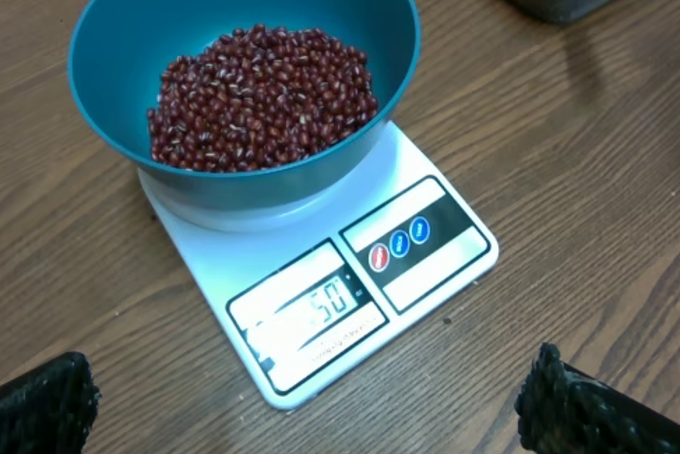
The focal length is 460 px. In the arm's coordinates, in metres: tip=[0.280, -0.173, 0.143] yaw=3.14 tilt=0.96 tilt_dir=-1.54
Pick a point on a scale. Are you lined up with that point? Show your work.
Scale: at (323, 271)
Where the gripper would land if it went straight down: (327, 431)
Offset right in the image ≈ -0.001 m
Offset up in the image ≈ 0.078 m
Image right, in the arm's axes = (cos(yaw), sin(yaw)) = (cos(3.14), sin(3.14)) = (-1.000, 0.002)
Image up, in the arm's axes = (-sin(yaw), cos(yaw)) = (-0.002, -1.000)
Move = offset right · image right + offset up · image up = -0.001 · (-1.000, 0.002) + 0.078 · (-0.002, -1.000) = (0.001, -0.078) m
New position = tip + move = (0.280, -0.173) + (0.001, -0.078) = (0.281, -0.251) m
Length of the move = √(0.001² + (-0.078)²) = 0.078 m
Lined up (within 0.02 m)? 0.078 ≥ 0.02, so no
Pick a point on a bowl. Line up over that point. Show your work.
Bowl: at (162, 9)
Where the gripper would land if it went straight down: (327, 431)
Offset right in the image ≈ -0.092 m
Offset up in the image ≈ 0.216 m
Image right, in the arm's axes = (cos(yaw), sin(yaw)) = (cos(3.14), sin(3.14)) = (-1.000, 0.002)
Image up, in the arm's axes = (-sin(yaw), cos(yaw)) = (-0.002, -1.000)
Move = offset right · image right + offset up · image up = -0.092 · (-1.000, 0.002) + 0.216 · (-0.002, -1.000) = (0.092, -0.216) m
New position = tip + move = (0.280, -0.173) + (0.092, -0.216) = (0.372, -0.389) m
Length of the move = √(0.092² + (-0.216)²) = 0.235 m
Lined up before moving (within 0.02 m)? 0.235 ≥ 0.02, so no
